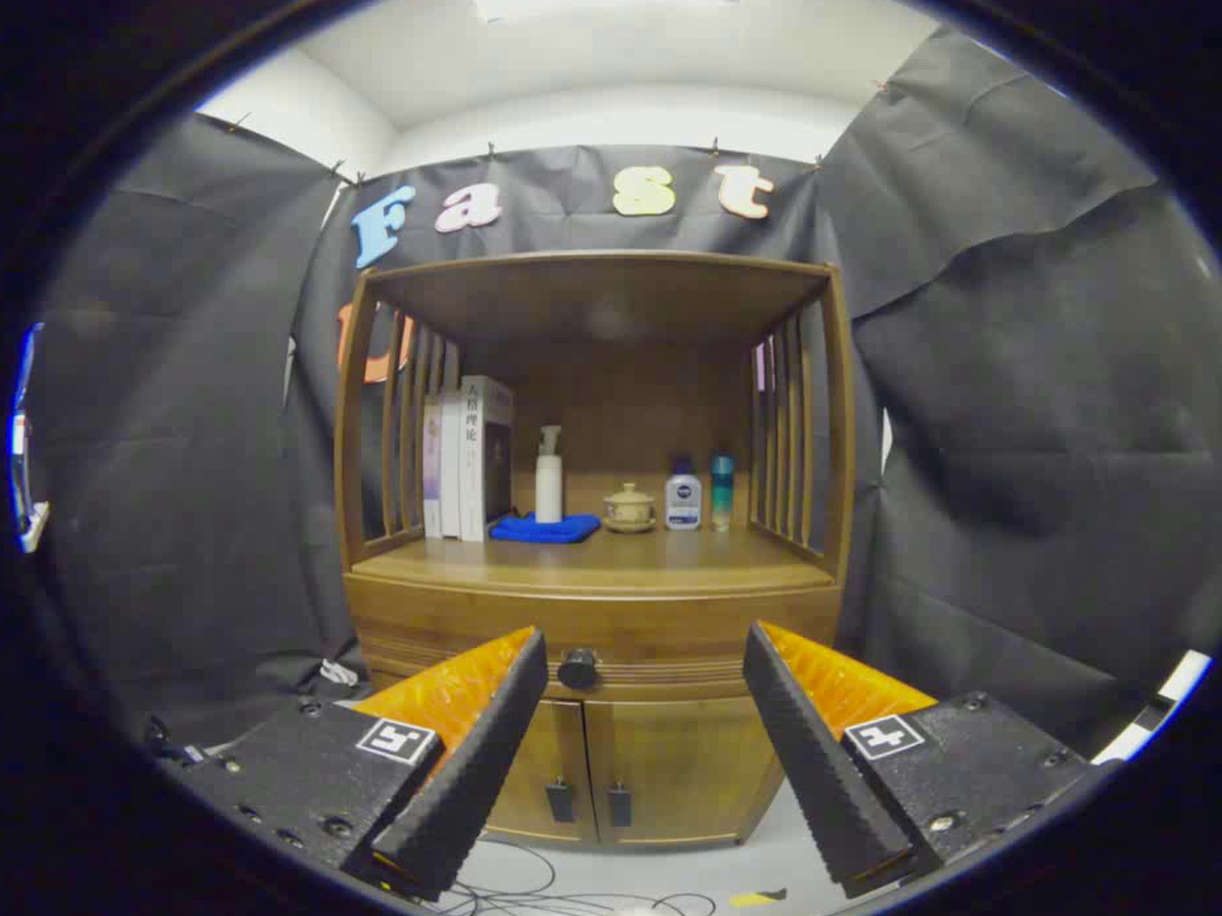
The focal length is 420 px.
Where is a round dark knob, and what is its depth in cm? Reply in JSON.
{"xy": [578, 673], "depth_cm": 35.3}
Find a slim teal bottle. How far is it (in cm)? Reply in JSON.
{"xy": [724, 460], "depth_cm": 71.8}
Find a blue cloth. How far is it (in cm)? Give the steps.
Location: (514, 528)
Edge pixels: (492, 528), (597, 528)
Size in the image = 597 - 492 = 105 px
Real size: about 16.4 cm
Depth = focal length * real size / size in the image = 420 * 16.4 / 105 = 65.6 cm
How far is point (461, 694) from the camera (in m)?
0.084
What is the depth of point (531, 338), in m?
0.688
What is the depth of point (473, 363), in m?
0.729
